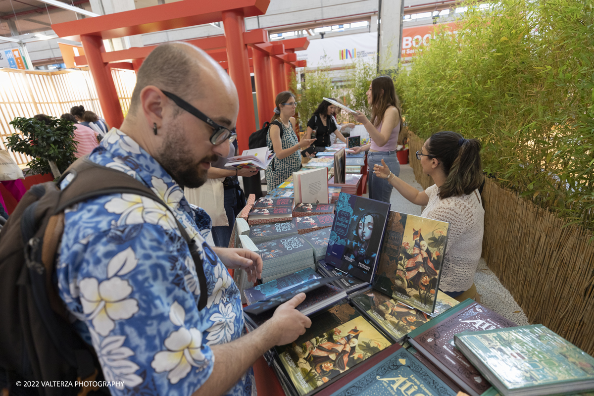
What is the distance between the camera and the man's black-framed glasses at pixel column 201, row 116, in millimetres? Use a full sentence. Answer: From the viewpoint of this photo, the man's black-framed glasses at pixel column 201, row 116 is 551 mm away.
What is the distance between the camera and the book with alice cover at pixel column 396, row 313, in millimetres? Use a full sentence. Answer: From the viewpoint of this photo, the book with alice cover at pixel column 396, row 313 is 790 mm away.
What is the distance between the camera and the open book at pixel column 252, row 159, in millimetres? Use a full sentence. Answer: From the viewpoint of this photo, the open book at pixel column 252, row 159 is 1476 mm away.
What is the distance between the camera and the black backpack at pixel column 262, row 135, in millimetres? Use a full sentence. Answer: From the viewpoint of this photo, the black backpack at pixel column 262, row 135 is 2088 mm away.
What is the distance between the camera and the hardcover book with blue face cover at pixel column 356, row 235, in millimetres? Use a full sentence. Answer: From the viewpoint of this photo, the hardcover book with blue face cover at pixel column 356, row 235 is 923 mm away.
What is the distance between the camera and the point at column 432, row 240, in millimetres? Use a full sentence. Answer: From the viewpoint of this photo, the point at column 432, row 240 is 776 mm away.
